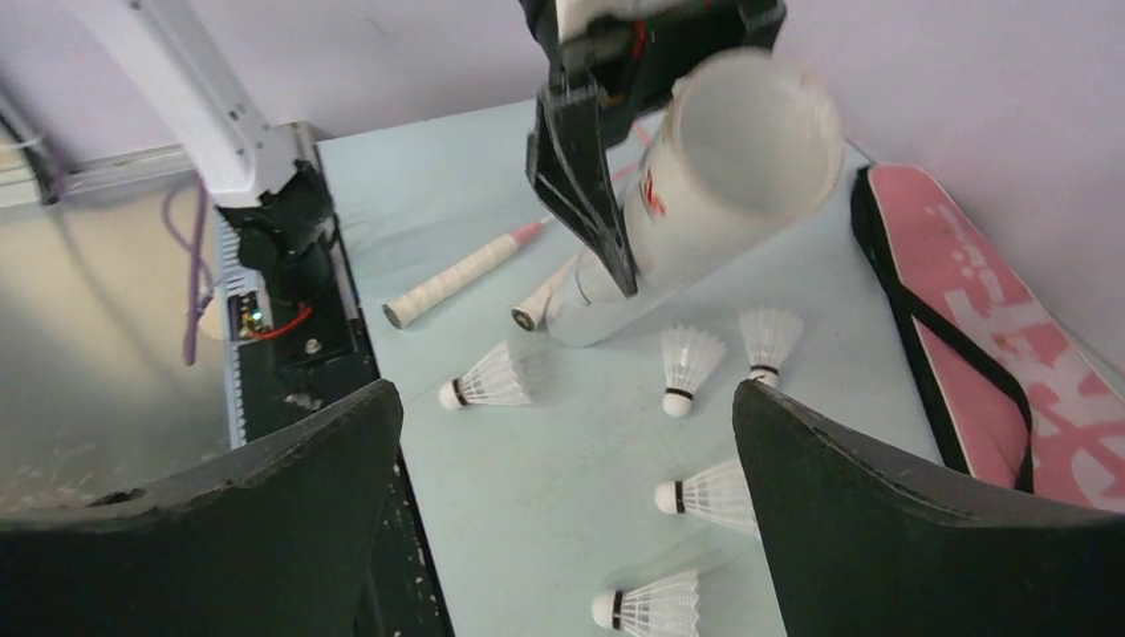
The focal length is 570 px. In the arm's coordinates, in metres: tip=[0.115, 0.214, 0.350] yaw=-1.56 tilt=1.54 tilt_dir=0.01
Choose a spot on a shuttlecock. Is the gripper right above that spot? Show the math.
Shuttlecock: at (654, 611)
Where the gripper would land: (550, 627)
Offset right in the image ≈ 0.079 m
Offset up in the image ≈ 0.011 m
Image right, in the arm's axes = (cos(yaw), sin(yaw)) = (cos(-1.56), sin(-1.56)) = (0.011, -1.000)
Image up, in the arm's axes = (-sin(yaw), cos(yaw)) = (1.000, 0.011)
Move = offset right * image right + offset up * image up = 0.079 * (0.011, -1.000) + 0.011 * (1.000, 0.011) = (0.012, -0.079) m
Goal = tip + move = (0.115, 0.214) + (0.012, -0.079) = (0.127, 0.135) m
Distance to move = sqrt(0.012^2 + (-0.079)^2) = 0.080 m
Lined up (within 0.02 m)? 0.080 >= 0.02, so no
